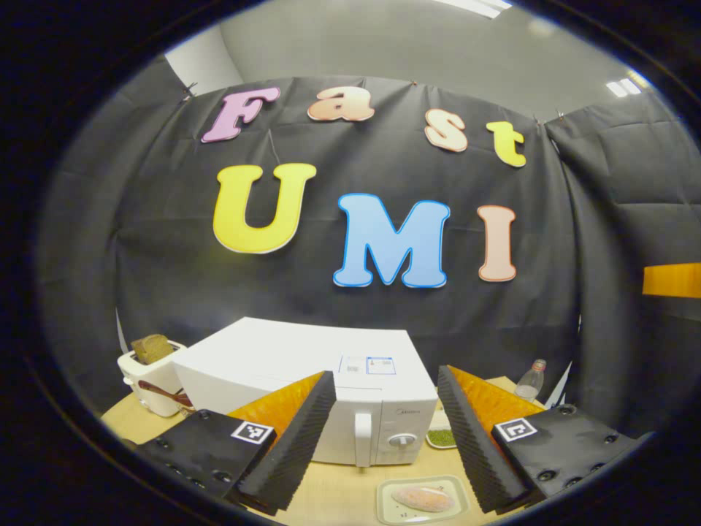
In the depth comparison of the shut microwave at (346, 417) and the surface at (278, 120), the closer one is the shut microwave at (346, 417).
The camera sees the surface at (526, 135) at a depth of 0.716 m.
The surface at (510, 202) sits 0.721 m from the camera.
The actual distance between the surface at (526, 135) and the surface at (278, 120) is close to 1.102 m.
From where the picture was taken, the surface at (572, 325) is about 0.645 m away.
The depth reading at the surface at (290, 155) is 0.697 m.
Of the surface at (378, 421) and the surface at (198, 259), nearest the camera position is the surface at (378, 421).
